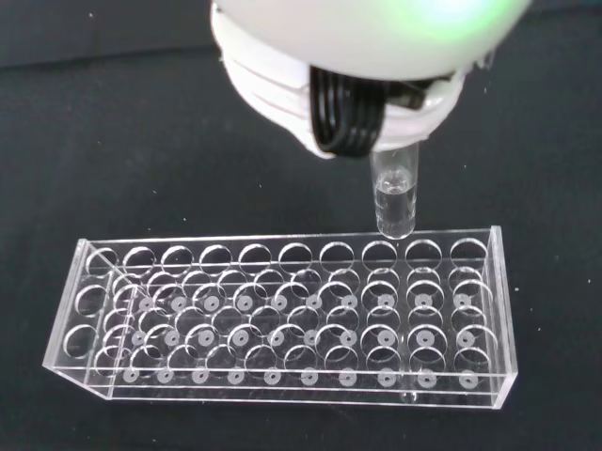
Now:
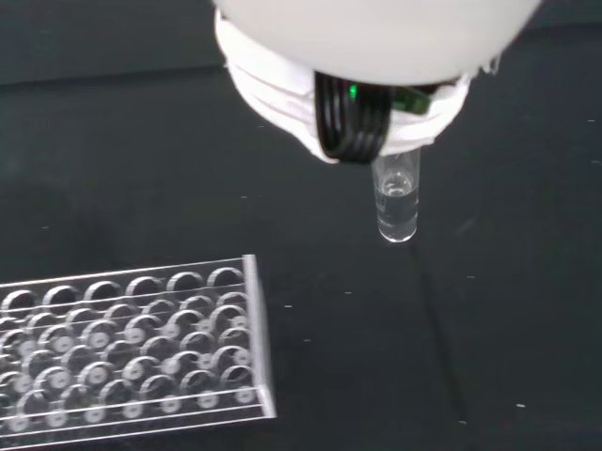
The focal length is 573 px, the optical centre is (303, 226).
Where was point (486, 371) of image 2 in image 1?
out of view
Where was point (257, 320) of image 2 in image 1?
[505, 300]
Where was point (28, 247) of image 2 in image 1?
[243, 205]
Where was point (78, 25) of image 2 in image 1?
out of view
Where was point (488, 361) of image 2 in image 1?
out of view
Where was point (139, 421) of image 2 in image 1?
[354, 391]
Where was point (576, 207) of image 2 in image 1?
out of view
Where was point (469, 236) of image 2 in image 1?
out of view
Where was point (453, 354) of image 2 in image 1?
out of view
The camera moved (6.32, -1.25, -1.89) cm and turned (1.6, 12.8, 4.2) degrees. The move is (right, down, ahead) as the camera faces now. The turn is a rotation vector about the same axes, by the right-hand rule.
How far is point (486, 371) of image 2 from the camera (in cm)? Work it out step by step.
Match in image 1: out of view, so can't triangulate
Depth ≈ 37.8 cm
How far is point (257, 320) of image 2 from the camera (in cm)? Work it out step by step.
Match in image 1: (505, 300)
Lens distortion: small
With the camera's turn undone = (505, 300) rotated by (-1.6, -12.8, -4.2) degrees = (375, 302)
Shift in x = 375 − 257 = 118 px
Pixels from centre = 375 − 303 = 72 px
Depth = (focal length × move right − pixels from centre × move ahead) / shift = (573 × 6.32 − 72 × (-1.89)) / 118 = (3621.36 − (-136.08)) / 118 = 3757.44 / 118 = 31.8 cm
